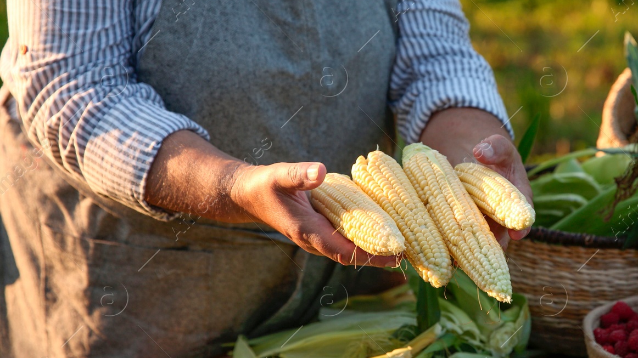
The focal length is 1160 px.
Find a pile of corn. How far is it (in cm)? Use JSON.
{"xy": [427, 213], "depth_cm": 127.6}
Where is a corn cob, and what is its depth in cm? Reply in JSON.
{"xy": [459, 220], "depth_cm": 126.0}
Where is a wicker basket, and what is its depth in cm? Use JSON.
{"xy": [597, 278], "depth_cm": 151.9}
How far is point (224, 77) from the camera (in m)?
1.479
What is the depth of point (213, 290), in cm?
159.2
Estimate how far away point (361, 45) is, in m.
1.573
